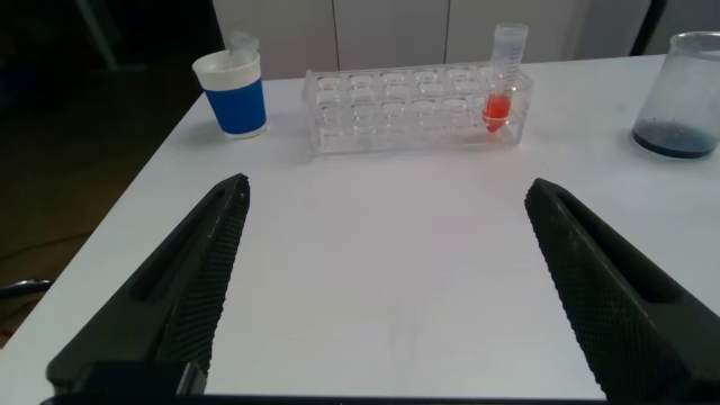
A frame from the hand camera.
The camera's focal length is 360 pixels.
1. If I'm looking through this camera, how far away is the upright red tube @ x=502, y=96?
379 millimeters
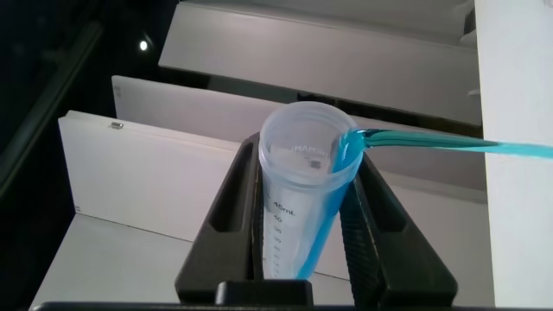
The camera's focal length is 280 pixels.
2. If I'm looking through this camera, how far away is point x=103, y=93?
2011 millimeters
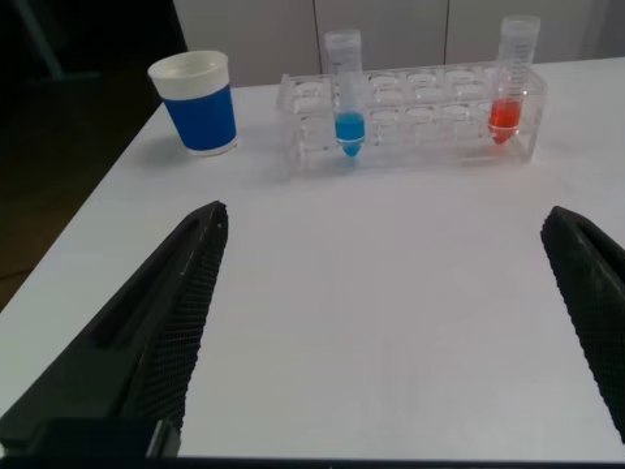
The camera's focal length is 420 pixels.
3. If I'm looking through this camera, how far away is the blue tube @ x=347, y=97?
381 millimeters
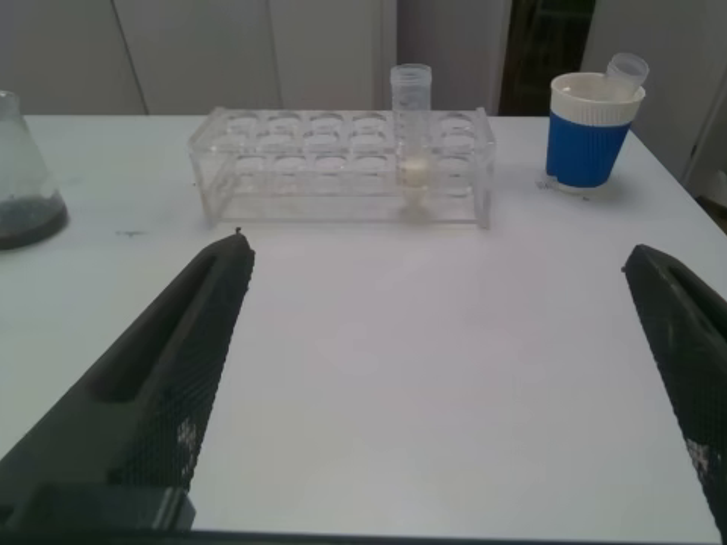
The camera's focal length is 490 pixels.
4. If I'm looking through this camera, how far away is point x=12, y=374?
310 millimeters
